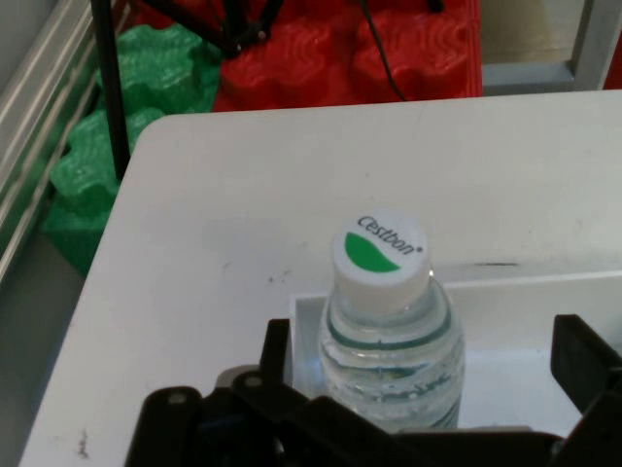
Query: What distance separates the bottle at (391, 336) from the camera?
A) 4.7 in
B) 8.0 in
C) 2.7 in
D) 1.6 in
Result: B) 8.0 in
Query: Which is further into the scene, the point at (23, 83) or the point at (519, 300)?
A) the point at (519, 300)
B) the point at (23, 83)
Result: B) the point at (23, 83)
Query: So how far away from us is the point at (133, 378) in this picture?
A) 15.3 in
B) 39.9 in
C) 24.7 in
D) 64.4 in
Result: A) 15.3 in
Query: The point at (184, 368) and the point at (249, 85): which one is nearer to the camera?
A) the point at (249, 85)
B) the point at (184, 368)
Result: B) the point at (184, 368)
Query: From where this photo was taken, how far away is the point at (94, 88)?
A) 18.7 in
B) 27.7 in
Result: B) 27.7 in
